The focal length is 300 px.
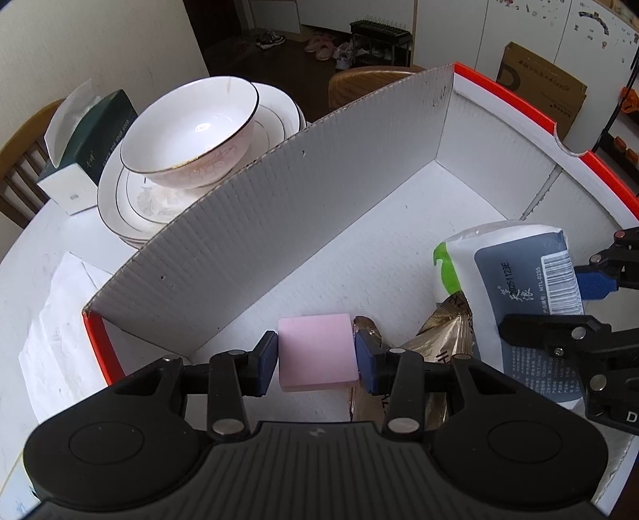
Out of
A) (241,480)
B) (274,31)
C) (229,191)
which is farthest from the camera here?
(274,31)

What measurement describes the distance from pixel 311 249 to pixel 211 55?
8.999ft

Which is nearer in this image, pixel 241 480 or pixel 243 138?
pixel 241 480

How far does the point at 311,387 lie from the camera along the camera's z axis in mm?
145

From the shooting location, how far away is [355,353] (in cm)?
15.1

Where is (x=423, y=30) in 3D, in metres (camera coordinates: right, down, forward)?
(0.621, -1.367, 1.251)

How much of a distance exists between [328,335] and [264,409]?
2.91 inches

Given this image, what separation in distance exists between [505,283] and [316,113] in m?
1.598

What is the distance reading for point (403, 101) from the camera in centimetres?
16.8

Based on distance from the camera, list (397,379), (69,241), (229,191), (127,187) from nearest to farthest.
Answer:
(397,379)
(229,191)
(127,187)
(69,241)

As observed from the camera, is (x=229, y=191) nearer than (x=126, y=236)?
Yes

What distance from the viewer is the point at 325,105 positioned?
1.511 meters

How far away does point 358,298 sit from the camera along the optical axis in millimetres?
211

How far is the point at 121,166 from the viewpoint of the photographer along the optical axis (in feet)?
0.800

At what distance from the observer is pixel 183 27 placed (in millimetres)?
740

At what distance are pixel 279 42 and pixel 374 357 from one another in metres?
2.668

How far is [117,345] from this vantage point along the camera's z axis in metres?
0.113

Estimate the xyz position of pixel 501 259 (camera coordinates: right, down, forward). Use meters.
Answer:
(0.087, -0.003, 0.122)

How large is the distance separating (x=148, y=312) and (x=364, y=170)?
16.0 cm

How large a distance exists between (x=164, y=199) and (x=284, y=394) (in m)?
0.186

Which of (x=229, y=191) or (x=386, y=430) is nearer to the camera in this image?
(x=386, y=430)

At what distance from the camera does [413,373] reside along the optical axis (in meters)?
0.085

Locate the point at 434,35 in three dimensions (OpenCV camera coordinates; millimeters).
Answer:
(673, -1321, 1229)
